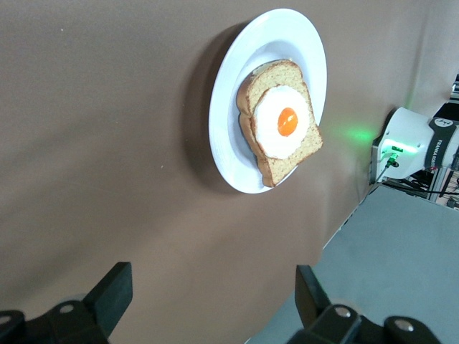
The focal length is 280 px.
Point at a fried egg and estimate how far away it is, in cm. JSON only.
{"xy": [281, 121], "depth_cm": 33.6}
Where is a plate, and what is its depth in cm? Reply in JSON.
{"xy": [229, 94], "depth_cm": 28.3}
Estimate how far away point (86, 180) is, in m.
0.24
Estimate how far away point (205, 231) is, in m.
0.38
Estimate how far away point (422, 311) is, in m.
1.12
